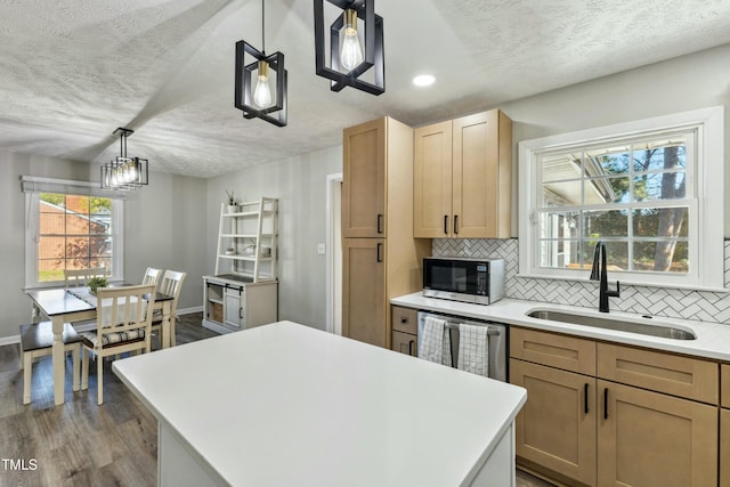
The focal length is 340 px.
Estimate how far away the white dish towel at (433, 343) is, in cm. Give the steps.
Edges: (434, 315), (434, 362)
Real size ~ 30.5 cm
Size in pixels = 362 - 315 = 47 px
Depth = focal length * real size / size in pixels = 340 * 30.5 / 47 = 220.6 cm
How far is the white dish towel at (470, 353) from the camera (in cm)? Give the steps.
Edges: (472, 324), (472, 373)
Real size ~ 29.8 cm
Size in pixels = 373 - 324 = 49 px
Depth = focal length * real size / size in pixels = 340 * 29.8 / 49 = 206.8 cm
